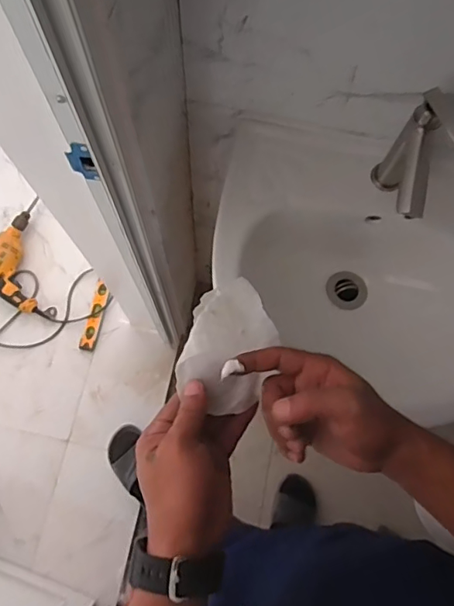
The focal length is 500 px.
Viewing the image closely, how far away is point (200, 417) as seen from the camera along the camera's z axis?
1.354 feet

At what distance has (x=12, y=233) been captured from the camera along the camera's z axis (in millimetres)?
1505

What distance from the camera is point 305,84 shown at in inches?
23.51

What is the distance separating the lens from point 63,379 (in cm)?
144.9

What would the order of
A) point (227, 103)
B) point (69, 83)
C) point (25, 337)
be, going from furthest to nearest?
point (25, 337) → point (227, 103) → point (69, 83)

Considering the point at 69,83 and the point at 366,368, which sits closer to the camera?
the point at 69,83

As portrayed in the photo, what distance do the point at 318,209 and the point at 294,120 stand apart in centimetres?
14.1

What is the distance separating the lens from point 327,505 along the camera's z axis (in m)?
1.407

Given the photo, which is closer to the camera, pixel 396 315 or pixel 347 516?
pixel 396 315

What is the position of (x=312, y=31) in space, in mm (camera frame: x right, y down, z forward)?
(91, -286, 508)

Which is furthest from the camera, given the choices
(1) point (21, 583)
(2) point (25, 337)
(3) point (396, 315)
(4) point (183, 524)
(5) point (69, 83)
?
(2) point (25, 337)

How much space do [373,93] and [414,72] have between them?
0.055 meters

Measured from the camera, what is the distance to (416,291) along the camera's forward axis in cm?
71.9

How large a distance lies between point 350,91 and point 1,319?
1257 mm

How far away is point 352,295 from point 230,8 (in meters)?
0.443

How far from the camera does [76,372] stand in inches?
57.39

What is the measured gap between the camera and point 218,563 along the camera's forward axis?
40.8 cm

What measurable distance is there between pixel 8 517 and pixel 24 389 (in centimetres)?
32.1

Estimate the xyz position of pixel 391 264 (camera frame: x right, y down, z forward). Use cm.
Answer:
(23.7, -5.6, 73.1)

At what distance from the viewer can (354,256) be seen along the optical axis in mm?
757

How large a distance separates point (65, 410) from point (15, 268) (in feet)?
1.472

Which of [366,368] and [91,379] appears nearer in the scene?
[366,368]

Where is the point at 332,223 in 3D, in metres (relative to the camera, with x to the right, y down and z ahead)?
(0.157, -0.118, 0.747)
